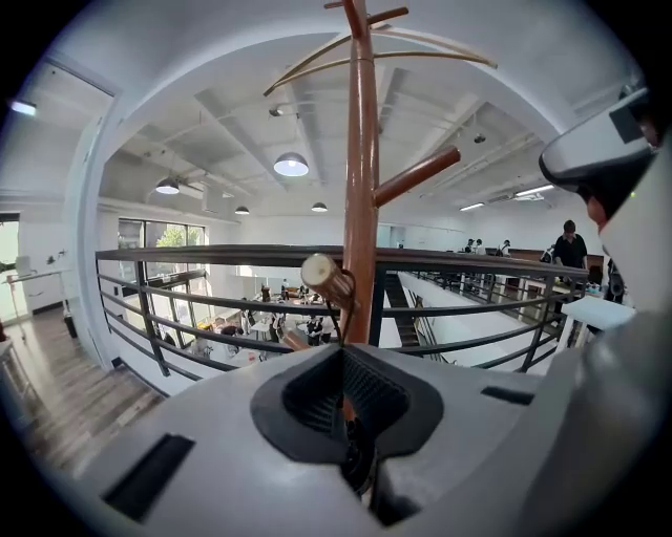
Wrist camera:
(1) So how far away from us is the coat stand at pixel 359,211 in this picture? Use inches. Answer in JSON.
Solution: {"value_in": 5.3}
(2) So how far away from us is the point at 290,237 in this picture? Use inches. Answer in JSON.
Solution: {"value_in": 263.9}
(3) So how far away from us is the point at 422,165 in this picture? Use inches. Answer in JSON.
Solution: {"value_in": 4.4}
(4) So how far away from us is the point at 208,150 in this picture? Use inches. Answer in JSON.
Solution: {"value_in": 118.4}
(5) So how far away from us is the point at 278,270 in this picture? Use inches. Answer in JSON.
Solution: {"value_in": 269.7}
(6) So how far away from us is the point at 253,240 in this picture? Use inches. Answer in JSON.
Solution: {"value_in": 262.1}
